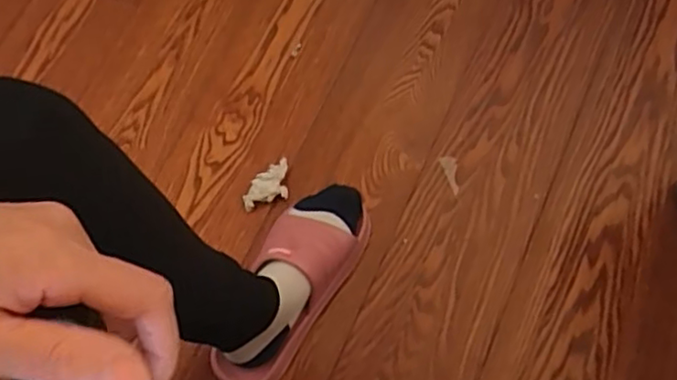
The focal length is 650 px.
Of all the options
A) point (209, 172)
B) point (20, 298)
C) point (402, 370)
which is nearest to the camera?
point (20, 298)

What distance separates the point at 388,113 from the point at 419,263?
0.632 ft

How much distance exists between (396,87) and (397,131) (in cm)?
5.9

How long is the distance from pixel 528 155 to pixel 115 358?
65.4cm

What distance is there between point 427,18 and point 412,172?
0.209 meters

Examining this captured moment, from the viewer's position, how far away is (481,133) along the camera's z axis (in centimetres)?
78.8

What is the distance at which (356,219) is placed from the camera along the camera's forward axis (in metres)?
0.732

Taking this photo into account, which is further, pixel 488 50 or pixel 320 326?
pixel 488 50

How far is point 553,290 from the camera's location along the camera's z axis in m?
0.718

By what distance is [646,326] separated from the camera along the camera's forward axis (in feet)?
2.294

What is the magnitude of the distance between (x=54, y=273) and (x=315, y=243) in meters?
0.480

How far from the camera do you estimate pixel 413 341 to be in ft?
2.327

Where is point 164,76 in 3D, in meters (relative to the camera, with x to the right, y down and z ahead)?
(-0.223, -0.146, 0.829)

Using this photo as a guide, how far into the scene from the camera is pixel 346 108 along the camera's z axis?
2.641ft

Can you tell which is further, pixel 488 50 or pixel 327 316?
pixel 488 50

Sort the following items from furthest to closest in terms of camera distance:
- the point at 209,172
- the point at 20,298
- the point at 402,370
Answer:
the point at 209,172, the point at 402,370, the point at 20,298

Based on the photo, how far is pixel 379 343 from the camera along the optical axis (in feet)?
2.329

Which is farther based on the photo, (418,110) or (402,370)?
(418,110)

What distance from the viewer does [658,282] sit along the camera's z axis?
2.344 feet

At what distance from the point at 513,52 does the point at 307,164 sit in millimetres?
299

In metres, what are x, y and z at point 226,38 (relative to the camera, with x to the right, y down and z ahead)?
(-0.145, -0.196, 0.835)

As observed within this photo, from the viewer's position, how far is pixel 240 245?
0.757 metres

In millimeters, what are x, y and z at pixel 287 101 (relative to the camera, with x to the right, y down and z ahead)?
(-64, -110, 809)
